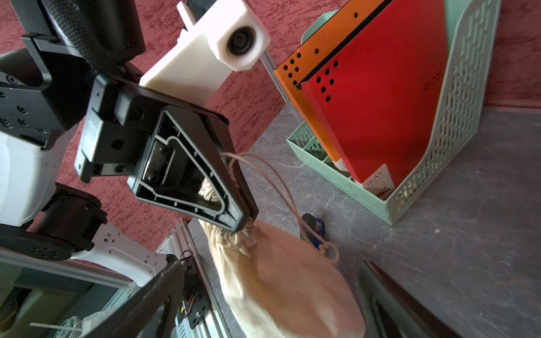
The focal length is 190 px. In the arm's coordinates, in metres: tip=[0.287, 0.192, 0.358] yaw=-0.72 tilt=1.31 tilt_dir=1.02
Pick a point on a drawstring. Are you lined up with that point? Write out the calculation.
Drawstring: at (237, 157)
Going straight down, the gripper lands: below the image
Error right in the image ~ -0.012 m
Error up in the image ~ 0.067 m
Image right, in the arm's axes = (cos(yaw), sin(yaw)) = (cos(-0.72), sin(-0.72)) = (0.752, -0.659)
Image up, in the arm's axes = (-sin(yaw), cos(yaw)) = (0.659, 0.752)
Move = error right * image right + error up * image up = -0.012 * (0.752, -0.659) + 0.067 * (0.659, 0.752) = (0.035, 0.058) m
Target = tip + move = (0.287, 0.192) + (0.035, 0.058) = (0.322, 0.250) m
Distance to move = sqrt(0.035**2 + 0.058**2) = 0.068 m
Lined up (within 0.02 m)? 0.068 >= 0.02, so no
